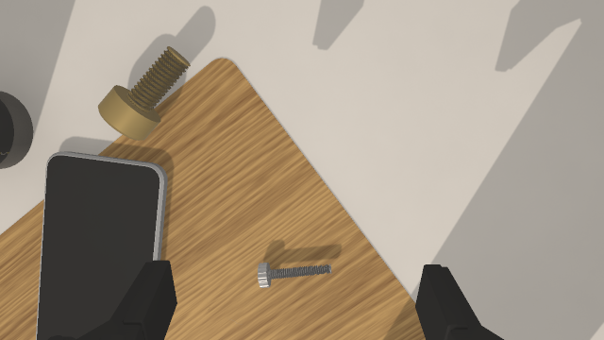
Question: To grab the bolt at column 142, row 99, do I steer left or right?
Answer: left

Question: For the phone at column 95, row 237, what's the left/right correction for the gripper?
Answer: 124 mm left

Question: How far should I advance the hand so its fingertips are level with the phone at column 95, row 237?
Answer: 81 mm

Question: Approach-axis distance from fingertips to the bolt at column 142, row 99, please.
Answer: 99 mm

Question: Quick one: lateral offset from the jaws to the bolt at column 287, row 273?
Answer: 7 mm left

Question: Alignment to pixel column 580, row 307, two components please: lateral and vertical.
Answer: 164 mm right / 70 mm down

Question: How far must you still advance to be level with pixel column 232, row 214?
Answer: 88 mm

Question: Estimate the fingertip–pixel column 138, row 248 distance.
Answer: 132 mm

